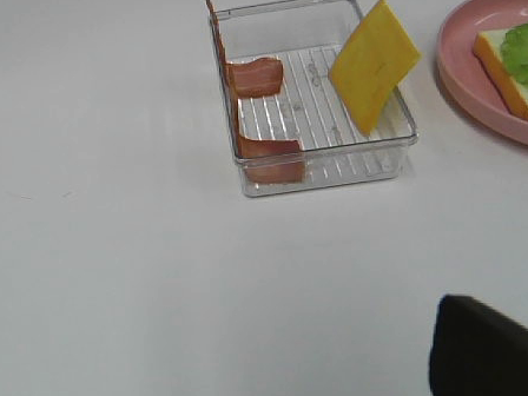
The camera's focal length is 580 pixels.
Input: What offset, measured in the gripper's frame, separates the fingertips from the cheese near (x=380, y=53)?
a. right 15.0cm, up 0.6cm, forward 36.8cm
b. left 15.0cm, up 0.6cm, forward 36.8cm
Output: a
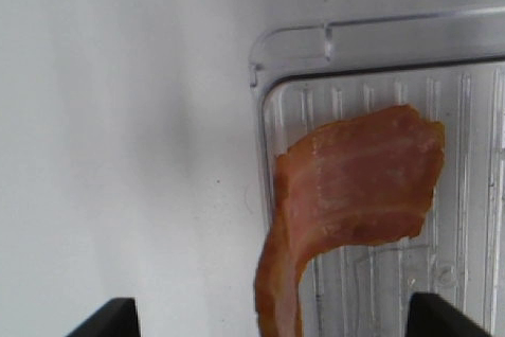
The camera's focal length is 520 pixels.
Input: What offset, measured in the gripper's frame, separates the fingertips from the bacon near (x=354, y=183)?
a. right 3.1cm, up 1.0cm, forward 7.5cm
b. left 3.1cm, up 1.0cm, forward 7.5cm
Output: a
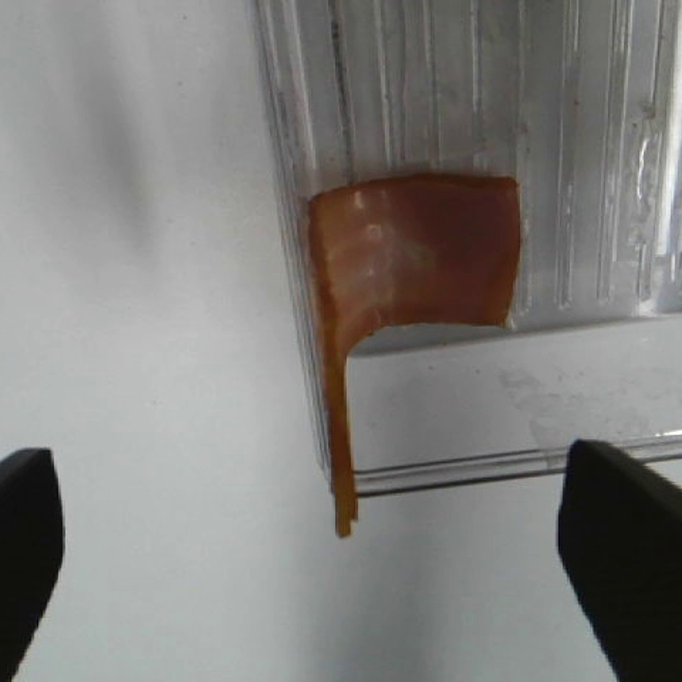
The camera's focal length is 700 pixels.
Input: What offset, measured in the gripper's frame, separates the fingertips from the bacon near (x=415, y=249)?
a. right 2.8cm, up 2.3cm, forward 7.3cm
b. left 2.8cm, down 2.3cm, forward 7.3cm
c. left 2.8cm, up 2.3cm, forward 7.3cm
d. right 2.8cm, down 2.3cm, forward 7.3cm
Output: a
